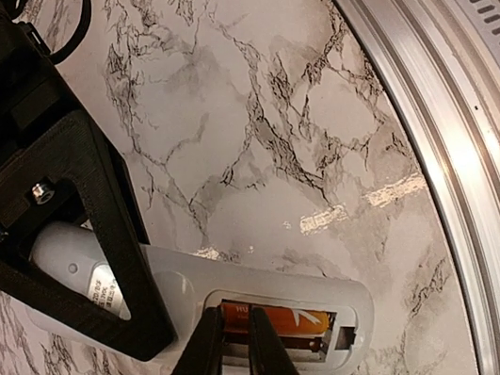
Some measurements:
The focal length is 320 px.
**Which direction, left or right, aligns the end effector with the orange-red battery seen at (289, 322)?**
Right

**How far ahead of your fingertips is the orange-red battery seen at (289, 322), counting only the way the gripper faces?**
Approximately 0.5 centimeters

